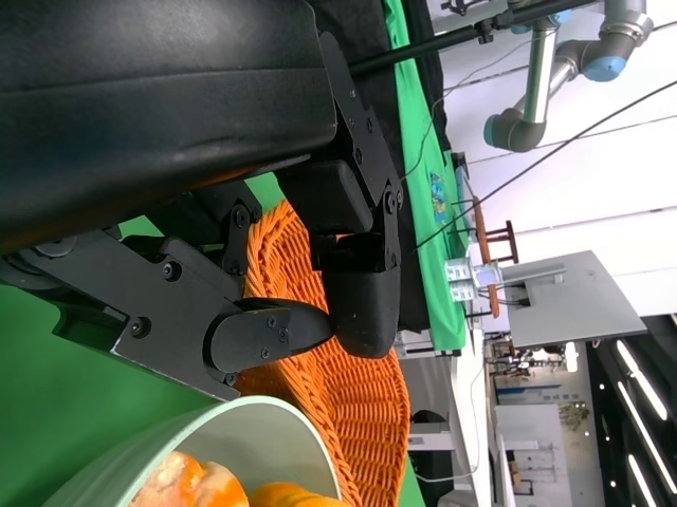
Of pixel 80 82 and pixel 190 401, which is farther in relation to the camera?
pixel 190 401

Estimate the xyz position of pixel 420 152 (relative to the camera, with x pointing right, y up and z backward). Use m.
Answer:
(0.163, 0.222, -0.901)

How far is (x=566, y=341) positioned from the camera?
1.206 m

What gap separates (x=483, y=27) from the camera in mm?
714

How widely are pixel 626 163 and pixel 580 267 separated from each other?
0.684 meters

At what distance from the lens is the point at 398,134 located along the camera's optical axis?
2.759ft

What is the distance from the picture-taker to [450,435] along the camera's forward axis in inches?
46.37

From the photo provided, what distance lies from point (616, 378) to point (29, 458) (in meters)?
5.793

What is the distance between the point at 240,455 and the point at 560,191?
202.5 cm

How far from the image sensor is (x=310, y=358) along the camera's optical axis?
0.424 m

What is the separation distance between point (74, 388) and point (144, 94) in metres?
0.209

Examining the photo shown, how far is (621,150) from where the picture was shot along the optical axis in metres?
1.788

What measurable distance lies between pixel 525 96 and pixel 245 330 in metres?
1.481

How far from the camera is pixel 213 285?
3.90 inches

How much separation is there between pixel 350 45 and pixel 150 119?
83.1 centimetres

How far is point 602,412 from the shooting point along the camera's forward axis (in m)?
4.884

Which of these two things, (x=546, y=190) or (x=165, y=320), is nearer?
(x=165, y=320)

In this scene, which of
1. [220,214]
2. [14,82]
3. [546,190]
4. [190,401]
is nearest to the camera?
[14,82]

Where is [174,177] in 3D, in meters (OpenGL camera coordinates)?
(-0.027, 0.012, -0.064)

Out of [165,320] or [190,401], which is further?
[190,401]

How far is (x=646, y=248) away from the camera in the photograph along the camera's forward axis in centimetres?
189.0

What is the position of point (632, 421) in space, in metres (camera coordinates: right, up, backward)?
(3.359, -1.965, -4.782)

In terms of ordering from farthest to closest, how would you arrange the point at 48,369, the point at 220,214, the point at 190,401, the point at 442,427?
the point at 442,427, the point at 190,401, the point at 48,369, the point at 220,214
